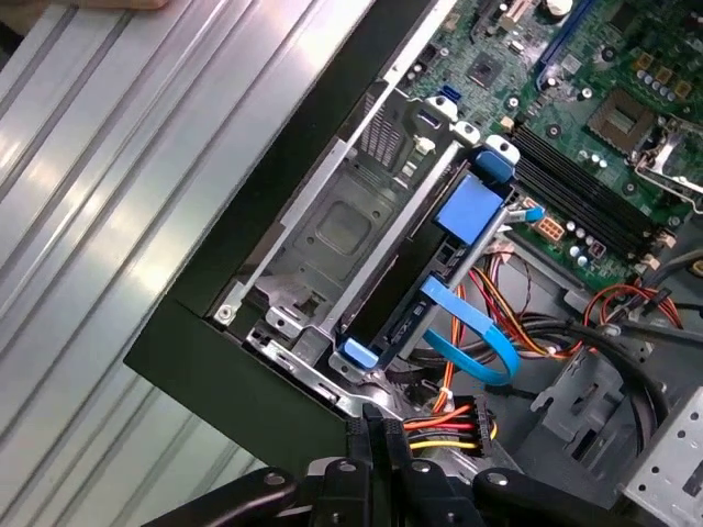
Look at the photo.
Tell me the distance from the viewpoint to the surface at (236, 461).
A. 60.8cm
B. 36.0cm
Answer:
B.
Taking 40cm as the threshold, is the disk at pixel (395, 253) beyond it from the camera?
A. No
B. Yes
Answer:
A.
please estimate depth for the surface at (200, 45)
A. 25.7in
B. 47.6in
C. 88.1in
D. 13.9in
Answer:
D.
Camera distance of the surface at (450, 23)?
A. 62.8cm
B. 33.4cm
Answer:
B.
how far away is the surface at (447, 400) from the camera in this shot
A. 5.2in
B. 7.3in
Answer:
B.
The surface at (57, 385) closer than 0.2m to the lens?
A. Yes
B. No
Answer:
B.
